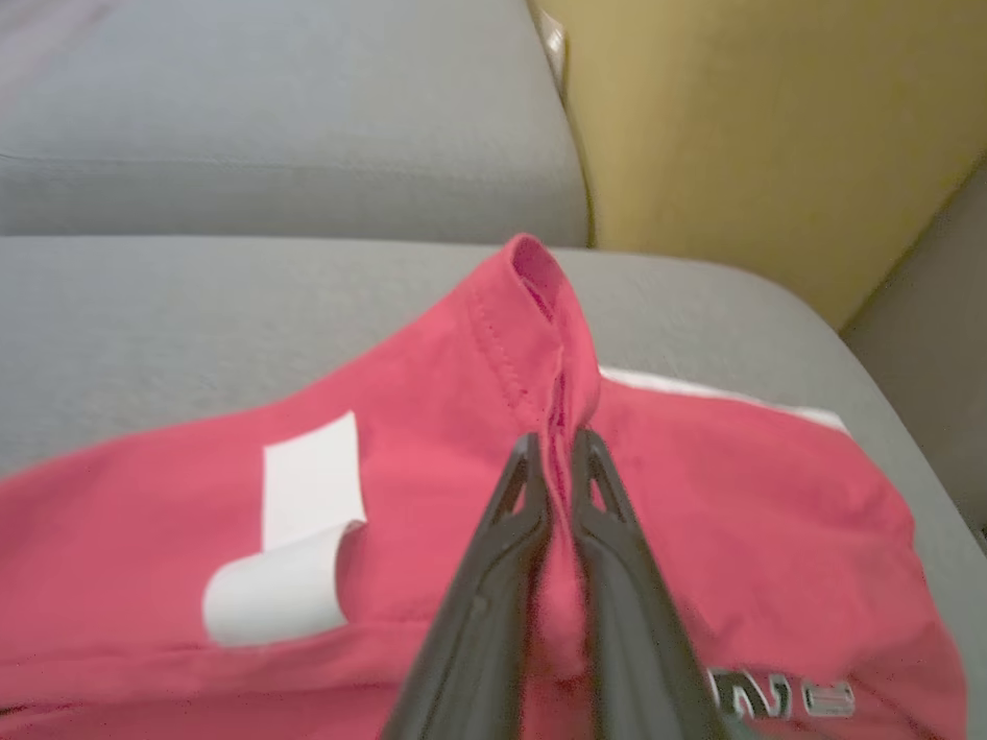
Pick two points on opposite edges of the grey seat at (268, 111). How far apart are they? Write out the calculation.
True size ≈ 52.9 cm
Edge pixels: (14, 106), (565, 117)
Size in pixels = sqrt((565 - 14)^2 + (117 - 106)^2) = 551 px
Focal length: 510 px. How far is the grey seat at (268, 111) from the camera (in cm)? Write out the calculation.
Depth = focal length * true size / size in pixels = 510 * 52.9 / 551 = 49.0 cm
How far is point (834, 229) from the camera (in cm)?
45.0
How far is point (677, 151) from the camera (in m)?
0.427
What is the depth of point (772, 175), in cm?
40.8
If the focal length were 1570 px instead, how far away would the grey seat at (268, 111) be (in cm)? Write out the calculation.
Depth = focal length * true size / size in pixels = 1570 * 52.9 / 551 = 150.7 cm
